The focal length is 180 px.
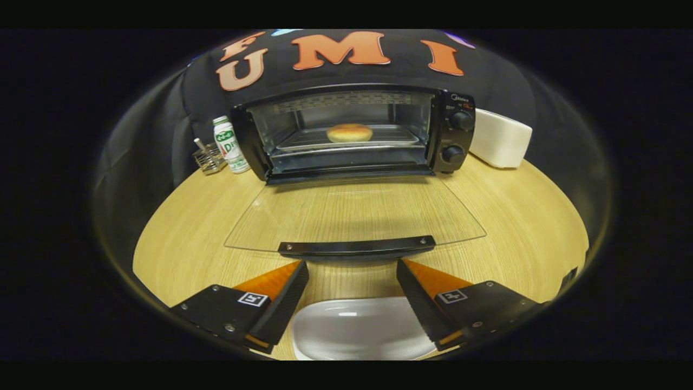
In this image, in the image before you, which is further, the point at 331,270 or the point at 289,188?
the point at 289,188

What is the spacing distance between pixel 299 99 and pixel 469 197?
32.5cm

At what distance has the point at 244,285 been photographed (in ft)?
0.310

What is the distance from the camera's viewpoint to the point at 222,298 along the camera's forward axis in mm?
65

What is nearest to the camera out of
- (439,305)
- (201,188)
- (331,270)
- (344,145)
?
(439,305)

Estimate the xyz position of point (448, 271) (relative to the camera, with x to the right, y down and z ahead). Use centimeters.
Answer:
(10.7, 8.8, 16.2)

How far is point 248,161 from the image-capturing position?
0.266 meters

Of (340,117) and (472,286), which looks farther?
(340,117)

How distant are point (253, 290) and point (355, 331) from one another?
3.99 inches

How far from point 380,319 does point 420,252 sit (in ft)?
0.282

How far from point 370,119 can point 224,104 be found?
729 millimetres

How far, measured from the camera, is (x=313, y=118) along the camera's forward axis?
40.9cm

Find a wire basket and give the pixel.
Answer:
(209,159)

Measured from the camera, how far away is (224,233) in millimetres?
235

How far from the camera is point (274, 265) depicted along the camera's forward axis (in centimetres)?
18.7

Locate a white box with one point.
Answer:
(501,138)

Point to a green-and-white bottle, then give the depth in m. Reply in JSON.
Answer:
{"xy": [229, 144], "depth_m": 0.347}

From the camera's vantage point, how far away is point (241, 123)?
207mm

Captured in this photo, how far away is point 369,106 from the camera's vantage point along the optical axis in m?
0.391

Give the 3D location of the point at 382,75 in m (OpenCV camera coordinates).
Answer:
(0.120, -0.560, 0.503)
